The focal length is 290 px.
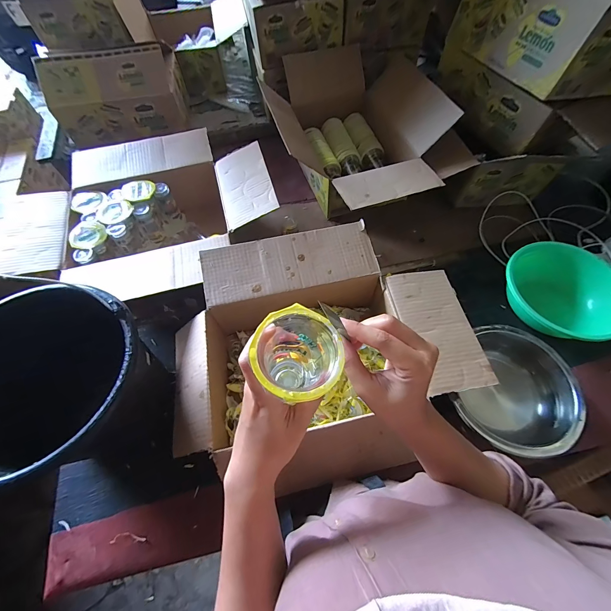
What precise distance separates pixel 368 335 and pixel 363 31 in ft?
3.147

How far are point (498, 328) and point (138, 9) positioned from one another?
1.514 metres

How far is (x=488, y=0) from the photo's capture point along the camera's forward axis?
2.008ft

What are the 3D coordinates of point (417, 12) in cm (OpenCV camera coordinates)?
(30.6, -80.3, 79.9)

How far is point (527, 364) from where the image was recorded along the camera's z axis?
576 millimetres

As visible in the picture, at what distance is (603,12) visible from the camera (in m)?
0.465

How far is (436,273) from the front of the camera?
560mm

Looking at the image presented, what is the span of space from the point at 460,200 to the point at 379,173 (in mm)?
238

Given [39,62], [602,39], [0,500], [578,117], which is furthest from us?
[0,500]

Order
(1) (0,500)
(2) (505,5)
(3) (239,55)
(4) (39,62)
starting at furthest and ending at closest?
1. (3) (239,55)
2. (1) (0,500)
3. (4) (39,62)
4. (2) (505,5)

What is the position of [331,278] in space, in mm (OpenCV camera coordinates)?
(49, -51, 553)

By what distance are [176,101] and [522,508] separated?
3.681 ft

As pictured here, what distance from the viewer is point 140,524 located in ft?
1.611

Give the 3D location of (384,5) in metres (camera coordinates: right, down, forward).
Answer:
(0.204, -0.772, 0.752)

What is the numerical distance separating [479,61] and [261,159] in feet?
1.788

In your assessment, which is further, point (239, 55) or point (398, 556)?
point (239, 55)

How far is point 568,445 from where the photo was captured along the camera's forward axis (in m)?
0.476

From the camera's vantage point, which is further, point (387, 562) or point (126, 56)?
point (126, 56)

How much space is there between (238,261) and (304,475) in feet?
1.252

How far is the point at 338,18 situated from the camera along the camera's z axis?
0.768 meters

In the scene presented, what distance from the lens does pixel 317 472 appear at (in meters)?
0.445

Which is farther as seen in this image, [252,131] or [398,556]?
[252,131]

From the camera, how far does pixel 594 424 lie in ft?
1.832
